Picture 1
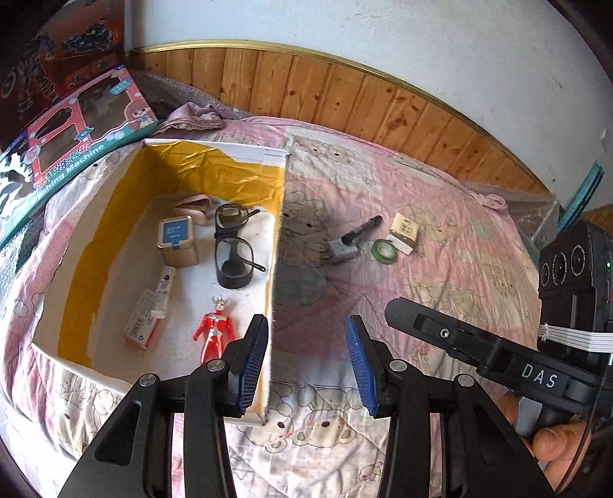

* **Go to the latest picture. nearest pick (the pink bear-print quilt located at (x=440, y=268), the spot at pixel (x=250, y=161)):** spot at pixel (x=250, y=161)
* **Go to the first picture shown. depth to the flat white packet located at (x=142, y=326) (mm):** 220
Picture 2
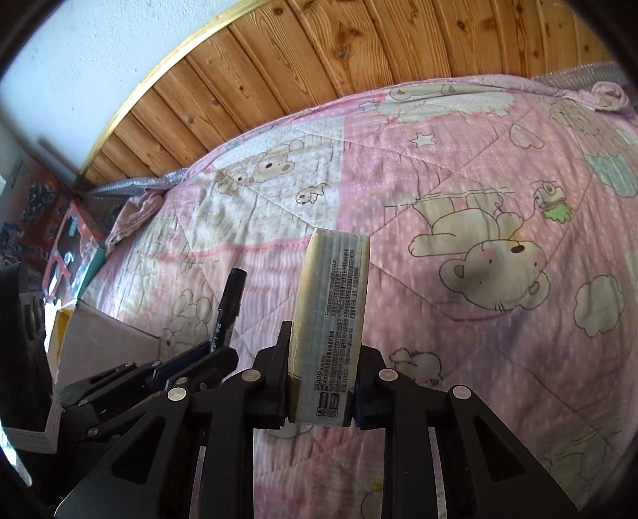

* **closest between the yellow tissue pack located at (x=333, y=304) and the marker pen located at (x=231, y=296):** yellow tissue pack
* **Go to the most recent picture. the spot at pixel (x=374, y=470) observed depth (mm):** 110
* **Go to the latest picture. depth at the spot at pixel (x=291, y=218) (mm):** 246
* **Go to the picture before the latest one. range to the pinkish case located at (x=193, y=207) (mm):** 327
